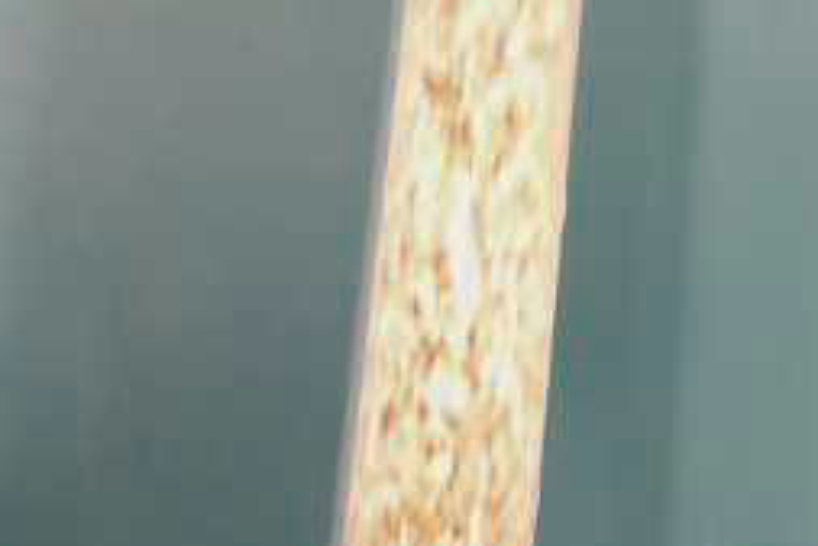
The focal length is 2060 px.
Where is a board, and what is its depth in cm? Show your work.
Pixel: (483, 253)
Opposite edges: (341, 485), (537, 503)
Apparent span = √((537 - 341)² + (503 - 485)²) = 197 px
Real span ≈ 1.7 cm
Depth = focal length × real span / apparent span = 2060 × 1.7 / 197 = 17.8 cm
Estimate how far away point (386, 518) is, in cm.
17.2
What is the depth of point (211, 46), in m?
0.233
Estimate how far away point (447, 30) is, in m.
0.184
